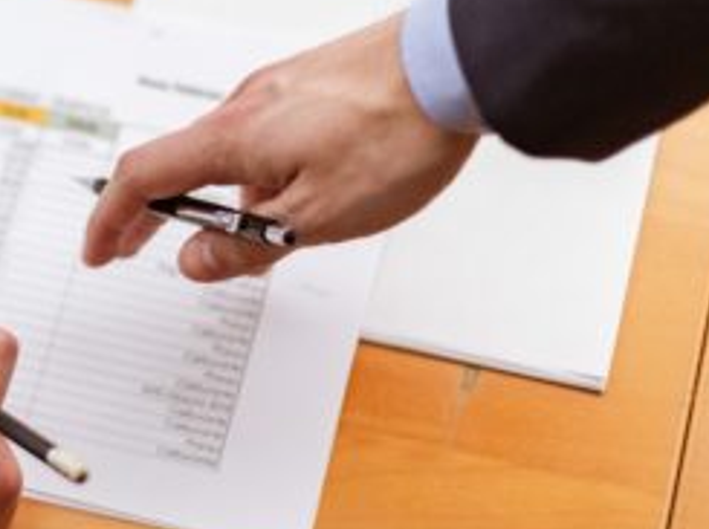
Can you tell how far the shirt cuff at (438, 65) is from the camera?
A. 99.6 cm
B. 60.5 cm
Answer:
A.
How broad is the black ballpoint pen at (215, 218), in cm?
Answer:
1.0 cm
